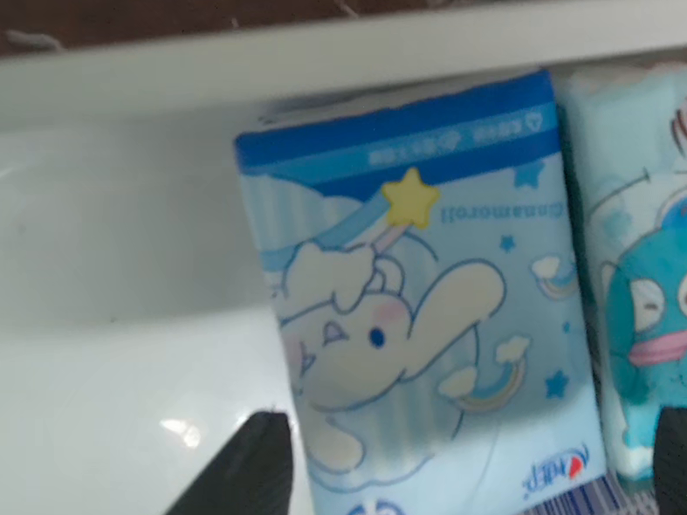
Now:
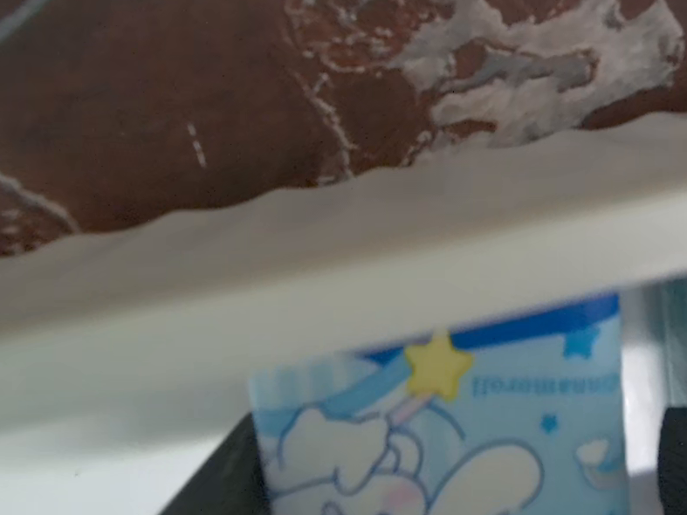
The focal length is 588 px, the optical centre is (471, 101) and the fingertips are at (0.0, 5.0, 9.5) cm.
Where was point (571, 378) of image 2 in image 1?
[522, 205]
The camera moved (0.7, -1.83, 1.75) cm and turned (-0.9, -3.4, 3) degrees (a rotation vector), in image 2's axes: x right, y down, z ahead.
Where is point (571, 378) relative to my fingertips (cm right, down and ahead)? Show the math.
Same point in image 1: (522, 205)
Lens distortion: small
Without the rotation = (522, 205) rotated by (0.9, 3.4, -3) degrees = (562, 192)
Shift in y = 192 − 378 = -186 px
Pixels from centre = 192 − 101 = 91 px
Depth = (focal length × move down − pixels from centre × move ahead) ÷ shift = (588 × (-1.83) − 91 × 1.75) ÷ (-186) = (-1076.04 − 159.25) ÷ (-186) = -1235.29 ÷ (-186) = 6.6 cm
Right of the camera ≈ 1.1 cm
Down from the camera ≈ 2.9 cm
From the fingertips = (right, down, depth) − fingertips = (1.1, 2.9, 6.6) − (0.0, 5.0, 9.5) = (1.1, -2.1, -2.9) cm
Between the fingers? no
